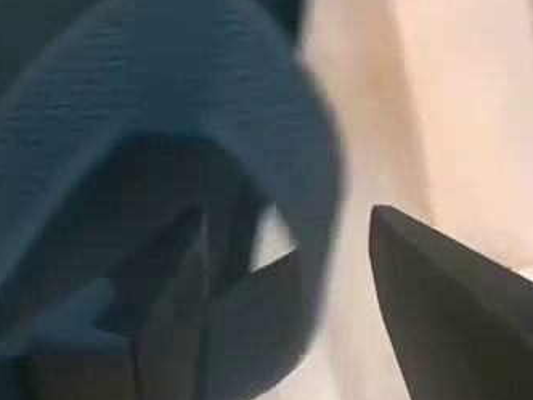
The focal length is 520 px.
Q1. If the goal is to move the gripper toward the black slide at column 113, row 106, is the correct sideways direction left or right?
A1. Left

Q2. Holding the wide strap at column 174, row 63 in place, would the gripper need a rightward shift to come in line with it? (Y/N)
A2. N

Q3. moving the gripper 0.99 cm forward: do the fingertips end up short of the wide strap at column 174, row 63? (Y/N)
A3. Y

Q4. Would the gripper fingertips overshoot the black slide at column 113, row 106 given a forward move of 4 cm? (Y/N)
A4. Y

